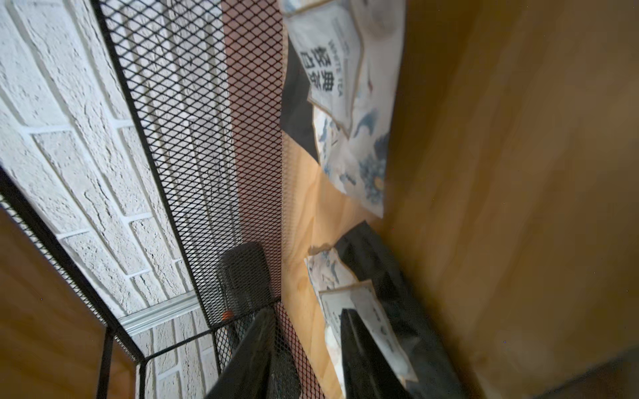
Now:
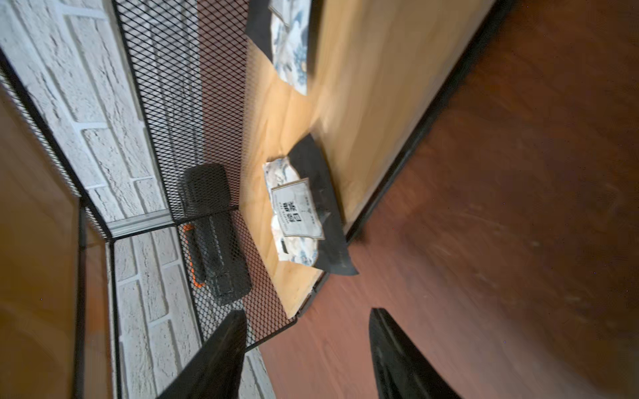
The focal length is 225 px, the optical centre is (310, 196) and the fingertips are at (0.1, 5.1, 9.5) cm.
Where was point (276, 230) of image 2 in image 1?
[332, 348]
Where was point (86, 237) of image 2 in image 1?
[112, 367]
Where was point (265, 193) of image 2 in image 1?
[313, 295]
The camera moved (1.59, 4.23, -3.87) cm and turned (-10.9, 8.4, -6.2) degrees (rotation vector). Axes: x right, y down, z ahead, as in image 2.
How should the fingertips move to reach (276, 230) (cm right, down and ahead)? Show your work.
Same point in image 1: (332, 348)
Lens distortion: small
Without the rotation = (332, 348) rotated by (10.9, -8.4, 6.2) degrees = (286, 292)
Disparity in y = 292 − 230 = 62 px
Pixels from centre = 292 − 196 = 96 px
Depth = (focal length × move down − pixels from centre × move ahead) / disparity = (225 × 4.23 − 96 × (-3.87)) / 62 = (951.75 − (-371.52)) / 62 = 1323.27 / 62 = 21.3 cm
Right of the camera ≈ -3.2 cm
Down from the camera ≈ 3.0 cm
Offset = (right, down, depth) − fingertips = (-3.2, 3.0, 21.3) − (0.1, 5.1, 9.5) = (-3.3, -2.1, 11.8) cm
Between the fingers? no
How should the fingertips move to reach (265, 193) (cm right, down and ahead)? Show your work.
Same point in image 1: (313, 295)
Lens distortion: small, but non-square pixels can throw off triangulation
Depth ≈ 22.4 cm
Right of the camera = (x − centre x) × depth / focal length = (265 − 310) × 22.4 / 225 = -4.5 cm
Down from the camera = (y − centre y) × depth / focal length = (193 − 196) × 22.4 / 225 = -0.3 cm
Offset = (right, down, depth) − fingertips = (-4.5, -0.3, 22.4) − (0.1, 5.1, 9.5) = (-4.6, -5.4, 12.9) cm
Between the fingers? no
